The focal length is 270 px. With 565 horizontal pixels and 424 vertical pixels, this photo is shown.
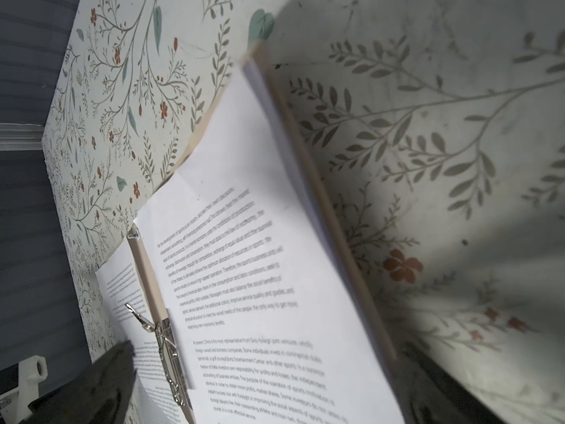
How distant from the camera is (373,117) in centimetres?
11.6

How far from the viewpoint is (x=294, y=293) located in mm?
141

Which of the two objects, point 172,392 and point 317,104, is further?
point 172,392

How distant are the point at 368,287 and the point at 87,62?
40.8cm

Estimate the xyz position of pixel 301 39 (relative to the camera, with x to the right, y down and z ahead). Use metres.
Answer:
(0.009, -0.080, 0.130)

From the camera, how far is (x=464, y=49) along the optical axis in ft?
0.306

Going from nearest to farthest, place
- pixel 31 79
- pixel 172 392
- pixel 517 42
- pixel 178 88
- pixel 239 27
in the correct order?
pixel 517 42 < pixel 239 27 < pixel 178 88 < pixel 172 392 < pixel 31 79

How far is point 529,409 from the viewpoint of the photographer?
3.94 inches

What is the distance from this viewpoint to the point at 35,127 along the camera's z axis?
24.84 inches

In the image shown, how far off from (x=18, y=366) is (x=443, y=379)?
1.701 ft

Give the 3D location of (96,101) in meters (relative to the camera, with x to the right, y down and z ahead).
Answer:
(-0.241, -0.133, 0.327)

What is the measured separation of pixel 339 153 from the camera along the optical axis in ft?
0.420

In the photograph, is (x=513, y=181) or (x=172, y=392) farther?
(x=172, y=392)

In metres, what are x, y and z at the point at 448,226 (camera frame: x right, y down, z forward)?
(0.062, 0.005, 0.106)

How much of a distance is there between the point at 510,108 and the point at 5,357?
89.4cm

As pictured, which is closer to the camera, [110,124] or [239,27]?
[239,27]

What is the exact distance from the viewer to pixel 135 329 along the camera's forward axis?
0.357m

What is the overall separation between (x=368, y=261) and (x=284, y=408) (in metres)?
0.102

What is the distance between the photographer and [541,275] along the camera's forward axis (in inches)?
3.61

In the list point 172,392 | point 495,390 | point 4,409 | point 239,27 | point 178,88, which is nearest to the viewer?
point 495,390

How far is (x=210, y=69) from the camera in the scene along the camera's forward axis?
6.94 inches

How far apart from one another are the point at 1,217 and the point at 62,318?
0.266 m

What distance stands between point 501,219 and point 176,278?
0.746 feet
